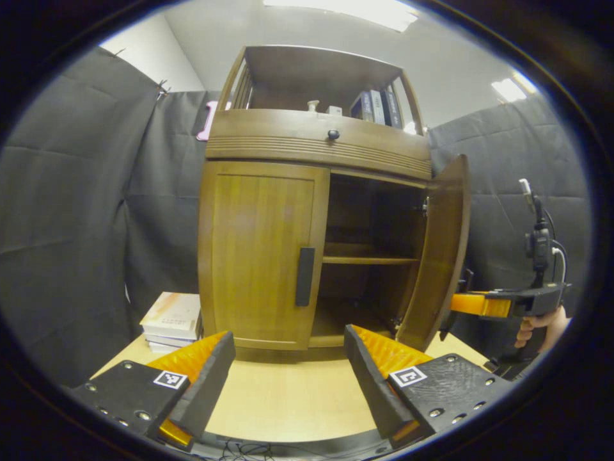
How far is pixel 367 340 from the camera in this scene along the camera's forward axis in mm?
103

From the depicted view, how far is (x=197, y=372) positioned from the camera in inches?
2.53

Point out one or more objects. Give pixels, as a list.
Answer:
- shoe cabinet (319, 147)

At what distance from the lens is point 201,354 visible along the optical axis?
8.2 cm

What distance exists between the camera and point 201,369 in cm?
6.8
